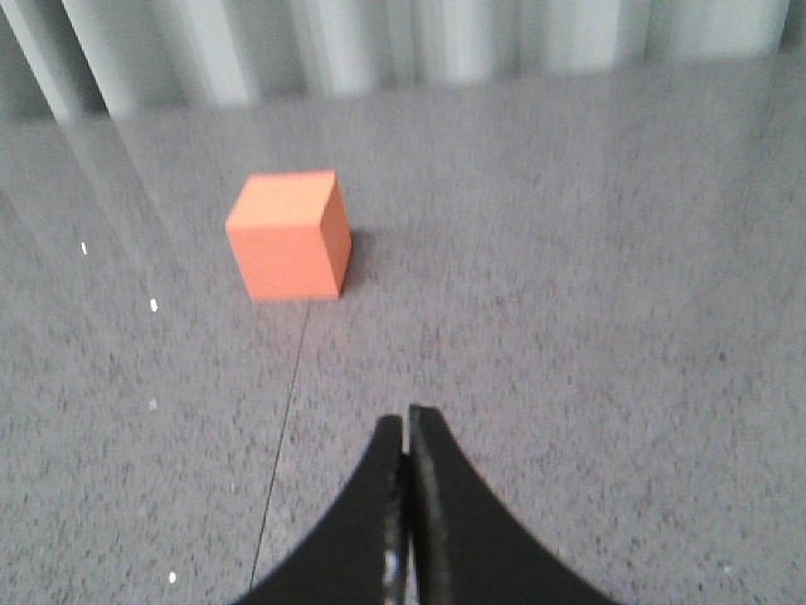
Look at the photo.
The orange cube: how far in front of the fingers, along the direction the hand points?
(A) 123 millimeters (B) 268 millimeters
B

Does the orange cube lie on the left-hand or right-hand side of the gripper?
(A) right (B) left
B

